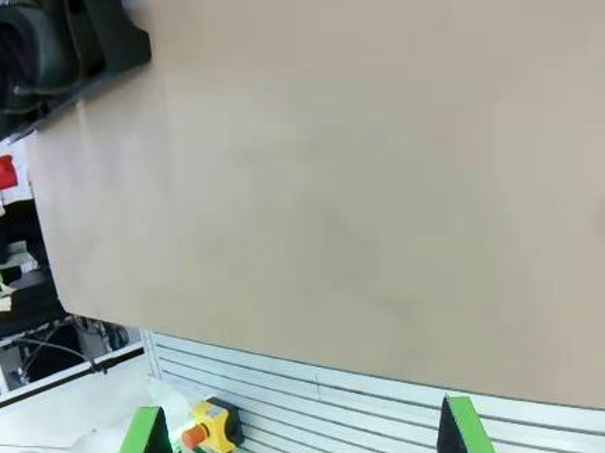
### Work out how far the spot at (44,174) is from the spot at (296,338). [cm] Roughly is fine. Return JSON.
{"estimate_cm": 68}

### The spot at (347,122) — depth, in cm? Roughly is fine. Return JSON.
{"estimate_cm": 42}

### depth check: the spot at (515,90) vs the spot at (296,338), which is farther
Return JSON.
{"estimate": "spot at (296,338)"}

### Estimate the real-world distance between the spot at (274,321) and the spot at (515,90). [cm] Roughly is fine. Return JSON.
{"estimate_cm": 34}

